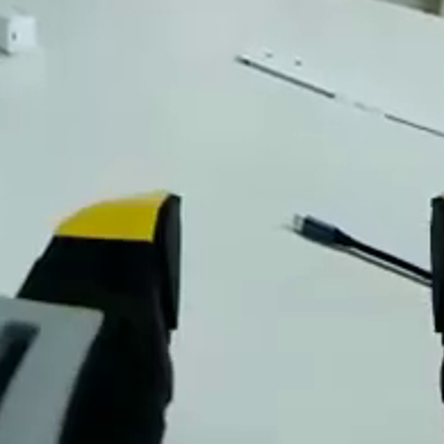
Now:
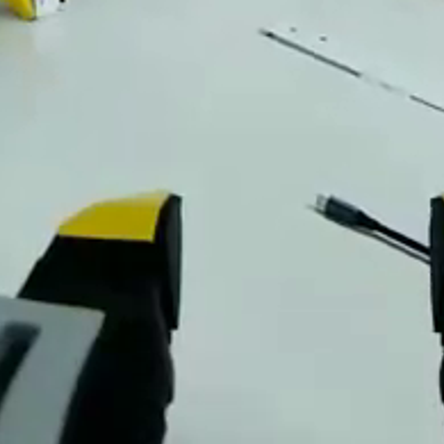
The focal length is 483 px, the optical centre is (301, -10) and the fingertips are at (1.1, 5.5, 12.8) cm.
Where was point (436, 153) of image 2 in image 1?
[411, 168]
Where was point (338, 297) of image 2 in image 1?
[318, 313]
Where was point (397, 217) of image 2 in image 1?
[373, 234]
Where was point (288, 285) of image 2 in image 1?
[268, 303]
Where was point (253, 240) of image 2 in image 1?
[233, 259]
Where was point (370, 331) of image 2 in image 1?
[352, 346]
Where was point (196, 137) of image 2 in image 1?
[174, 159]
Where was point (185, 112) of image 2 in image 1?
[162, 137]
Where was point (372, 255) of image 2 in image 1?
[353, 271]
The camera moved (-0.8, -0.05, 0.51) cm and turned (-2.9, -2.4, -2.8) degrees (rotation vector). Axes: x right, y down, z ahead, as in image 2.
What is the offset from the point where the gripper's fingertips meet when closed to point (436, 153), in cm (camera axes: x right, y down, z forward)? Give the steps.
Same point in image 1: (411, 168)
Lens distortion: too large to triangulate
Estimated depth ≈ 33.7 cm
Right of the camera ≈ 10.1 cm
Down from the camera ≈ 12.2 cm
Offset = (right, down, depth) − fingertips = (10.1, 12.2, 33.7) − (1.1, 5.5, 12.8) = (9.0, 6.7, 20.9) cm
Would closing now pinch that exact spot? no
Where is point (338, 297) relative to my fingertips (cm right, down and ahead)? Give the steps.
Same point in image 1: (318, 313)
Lens distortion: too large to triangulate
Estimated depth ≈ 18.6 cm
Right of the camera ≈ 1.7 cm
Down from the camera ≈ 13.9 cm
Offset = (right, down, depth) − fingertips = (1.7, 13.9, 18.6) − (1.1, 5.5, 12.8) = (0.6, 8.4, 5.8) cm
Would closing now pinch that exact spot? no
